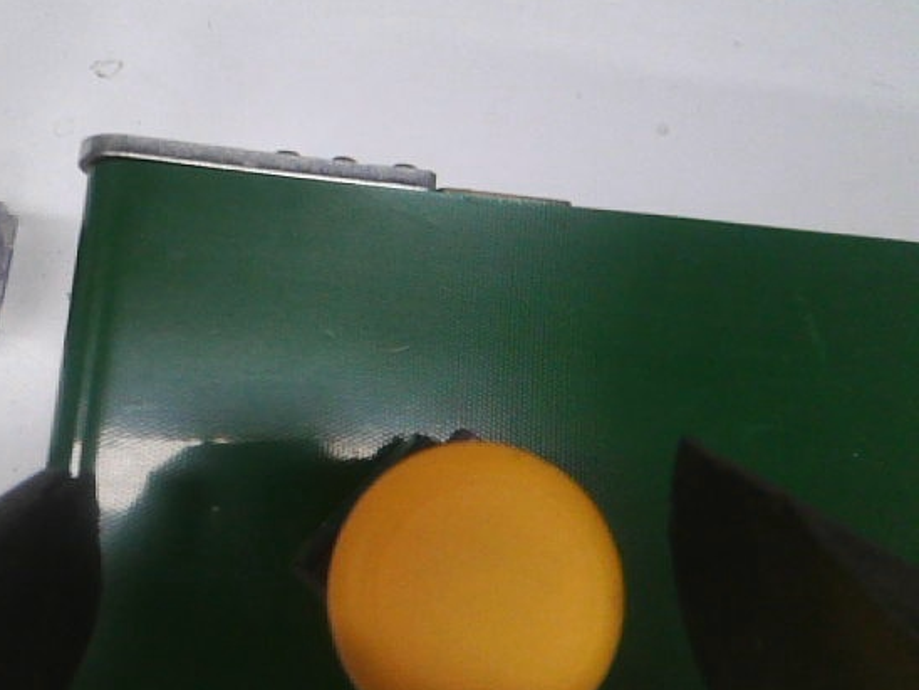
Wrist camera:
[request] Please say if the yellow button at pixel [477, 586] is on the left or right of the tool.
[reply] right
